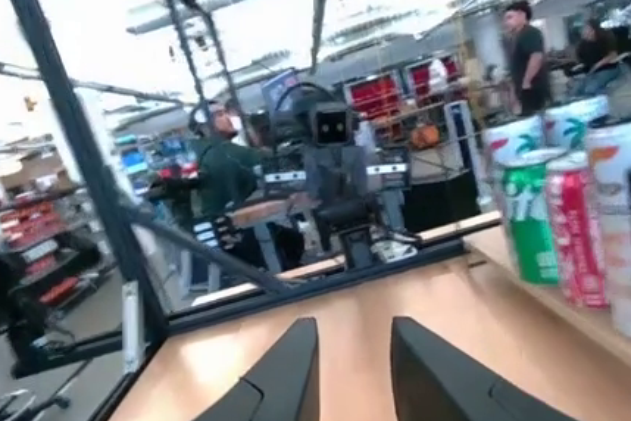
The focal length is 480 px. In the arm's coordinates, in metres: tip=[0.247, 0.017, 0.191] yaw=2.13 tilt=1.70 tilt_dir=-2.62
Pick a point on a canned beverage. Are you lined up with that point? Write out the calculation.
Canned beverage: at (569, 190)
Going straight down, the gripper lands: below the image
Gap right in the image ≈ 0.181 m
Gap up in the image ≈ 0.261 m
Image right, in the arm's axes = (cos(yaw), sin(yaw)) = (cos(2.13), sin(2.13)) = (-0.531, 0.848)
Image up, in the arm's axes = (-sin(yaw), cos(yaw)) = (-0.848, -0.531)
Move = gap right * image right + gap up * image up = 0.181 * (-0.531, 0.848) + 0.261 * (-0.848, -0.531) = (-0.317, 0.015) m
Goal = tip + move = (0.247, 0.017) + (-0.317, 0.015) = (-0.070, 0.032) m
Length of the move = sqrt((-0.317)^2 + 0.015^2) = 0.317 m
Lined up (within 0.02 m)? 0.317 >= 0.02, so no
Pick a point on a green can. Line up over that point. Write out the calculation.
Green can: at (524, 168)
Going straight down, the gripper lands: below the image
Gap right in the image ≈ 0.177 m
Gap up in the image ≈ 0.327 m
Image right, in the arm's axes = (cos(yaw), sin(yaw)) = (cos(2.13), sin(2.13)) = (-0.531, 0.848)
Image up, in the arm's axes = (-sin(yaw), cos(yaw)) = (-0.848, -0.531)
Move = gap right * image right + gap up * image up = 0.177 * (-0.531, 0.848) + 0.327 * (-0.848, -0.531) = (-0.371, -0.024) m
Goal = tip + move = (0.247, 0.017) + (-0.371, -0.024) = (-0.124, -0.007) m
Length of the move = sqrt((-0.371)^2 + (-0.024)^2) = 0.372 m
Lined up before moving (within 0.02 m)? 0.372 >= 0.02, so no
